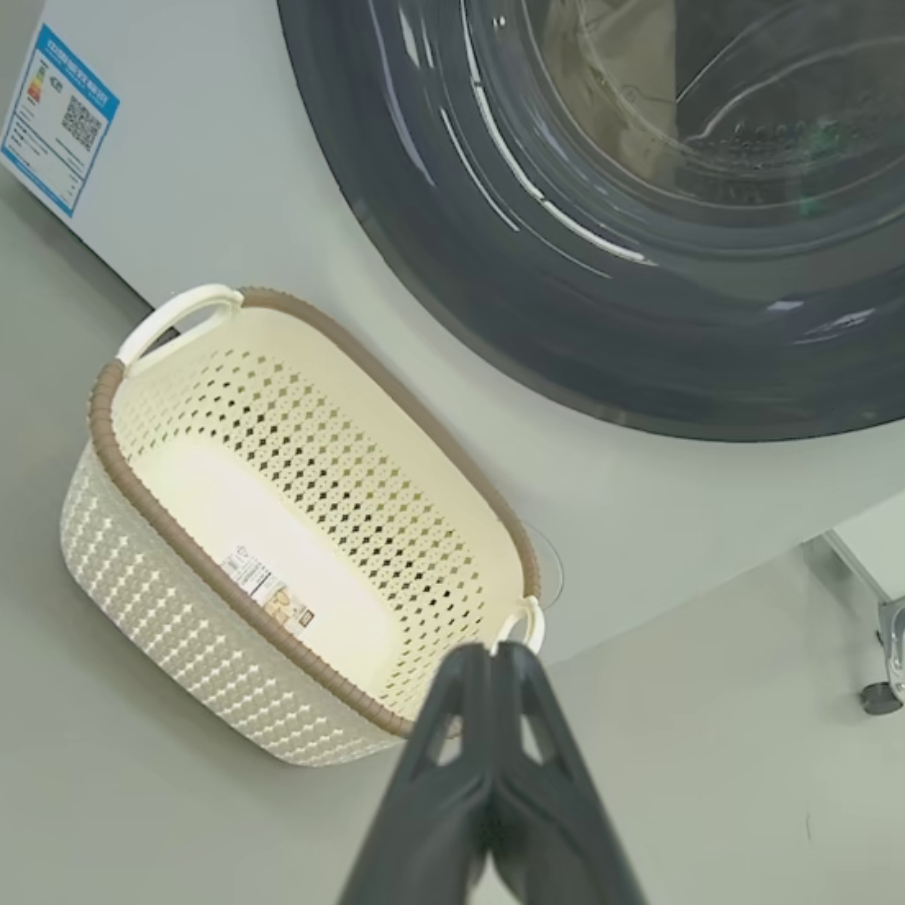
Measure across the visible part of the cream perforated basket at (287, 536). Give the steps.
Real span ~ 24.9 cm
Endpoints: (160, 664), (419, 406)
Apparent span = sqrt((419 - 160)**2 + (664 - 406)**2) = 366 px
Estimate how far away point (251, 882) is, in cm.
48.4
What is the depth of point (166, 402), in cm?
53.6
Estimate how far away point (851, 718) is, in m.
1.199
